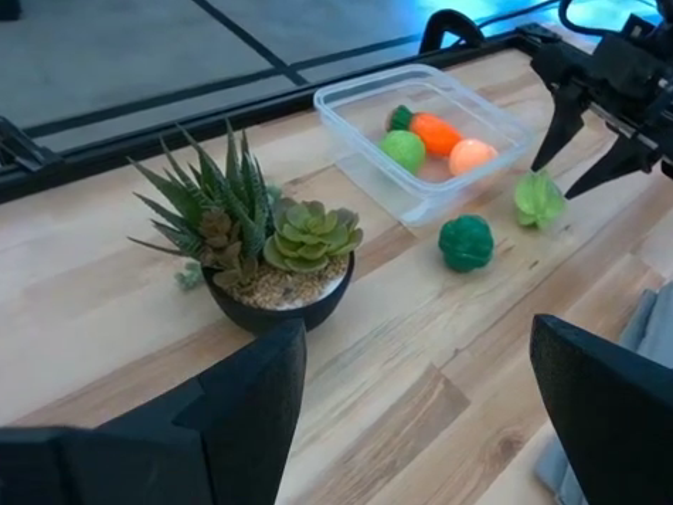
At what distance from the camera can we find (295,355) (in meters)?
0.096

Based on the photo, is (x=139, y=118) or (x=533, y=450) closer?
(x=533, y=450)

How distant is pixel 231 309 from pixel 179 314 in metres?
0.067

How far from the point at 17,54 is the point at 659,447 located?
2.714 metres

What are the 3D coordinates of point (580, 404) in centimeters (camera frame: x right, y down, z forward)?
(4.5, 2.8, 8.0)

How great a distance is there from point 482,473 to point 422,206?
213mm

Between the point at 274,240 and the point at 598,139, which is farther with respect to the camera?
the point at 598,139

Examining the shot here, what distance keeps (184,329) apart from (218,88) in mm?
2049

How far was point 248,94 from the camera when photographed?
216.7 centimetres

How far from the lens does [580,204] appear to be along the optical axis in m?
0.486

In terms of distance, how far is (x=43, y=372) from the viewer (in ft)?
1.002

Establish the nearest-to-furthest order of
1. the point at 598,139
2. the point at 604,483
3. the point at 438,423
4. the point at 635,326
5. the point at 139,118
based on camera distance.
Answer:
the point at 604,483
the point at 438,423
the point at 635,326
the point at 598,139
the point at 139,118

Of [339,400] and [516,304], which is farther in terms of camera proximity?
[516,304]

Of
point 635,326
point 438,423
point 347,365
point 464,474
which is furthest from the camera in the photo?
point 635,326

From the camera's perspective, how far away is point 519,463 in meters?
0.294

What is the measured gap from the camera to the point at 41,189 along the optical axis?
0.406 meters

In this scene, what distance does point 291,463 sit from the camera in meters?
0.282

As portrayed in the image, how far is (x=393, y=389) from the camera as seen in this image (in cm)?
32.0

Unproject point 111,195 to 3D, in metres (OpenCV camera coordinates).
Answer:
(-0.195, -0.050, 0.415)

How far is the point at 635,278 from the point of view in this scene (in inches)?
16.52

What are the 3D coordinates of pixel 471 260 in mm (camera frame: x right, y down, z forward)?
(113, 7, 378)

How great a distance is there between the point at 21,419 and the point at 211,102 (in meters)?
1.993

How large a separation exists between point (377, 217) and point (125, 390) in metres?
0.250
